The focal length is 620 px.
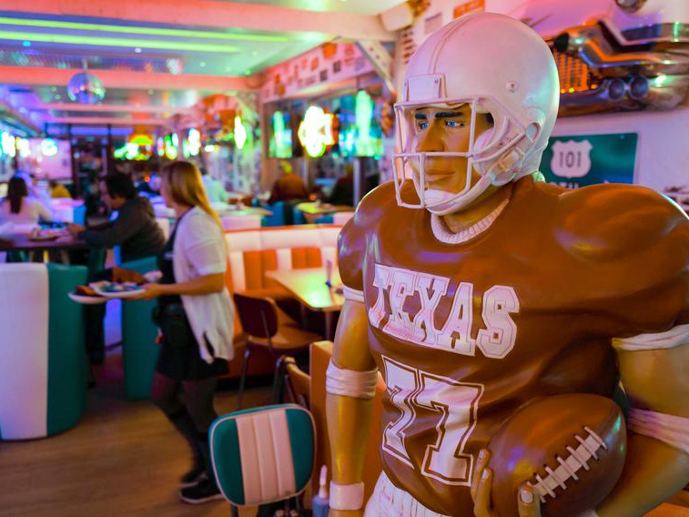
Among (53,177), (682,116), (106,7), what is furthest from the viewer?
(53,177)

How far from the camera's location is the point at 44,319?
134 inches

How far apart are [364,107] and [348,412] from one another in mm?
6442

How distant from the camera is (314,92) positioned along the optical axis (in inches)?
366

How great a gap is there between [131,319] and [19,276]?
0.79 meters

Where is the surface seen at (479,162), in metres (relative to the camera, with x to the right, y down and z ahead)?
(0.20, -0.14, 0.94)

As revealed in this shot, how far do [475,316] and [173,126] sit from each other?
21.8 metres

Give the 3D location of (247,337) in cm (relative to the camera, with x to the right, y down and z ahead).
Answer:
(-65, 53, 414)

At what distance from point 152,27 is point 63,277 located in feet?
9.34

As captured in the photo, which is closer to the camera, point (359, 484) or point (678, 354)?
point (678, 354)

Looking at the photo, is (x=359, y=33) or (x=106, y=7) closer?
(x=106, y=7)

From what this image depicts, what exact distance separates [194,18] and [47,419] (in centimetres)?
341

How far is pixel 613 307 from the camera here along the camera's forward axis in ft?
2.78

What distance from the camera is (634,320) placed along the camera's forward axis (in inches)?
33.3

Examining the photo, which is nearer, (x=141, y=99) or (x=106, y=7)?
(x=106, y=7)

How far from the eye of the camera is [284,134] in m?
10.1

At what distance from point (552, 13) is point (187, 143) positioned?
48.3ft

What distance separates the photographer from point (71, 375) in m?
3.60

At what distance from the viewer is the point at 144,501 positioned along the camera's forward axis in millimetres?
2899

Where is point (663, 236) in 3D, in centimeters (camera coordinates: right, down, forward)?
(42, -3, 85)

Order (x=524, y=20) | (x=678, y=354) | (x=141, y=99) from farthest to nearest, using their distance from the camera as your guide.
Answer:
1. (x=141, y=99)
2. (x=524, y=20)
3. (x=678, y=354)

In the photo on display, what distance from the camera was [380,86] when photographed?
22.6ft

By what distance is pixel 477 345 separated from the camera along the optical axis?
0.93 m
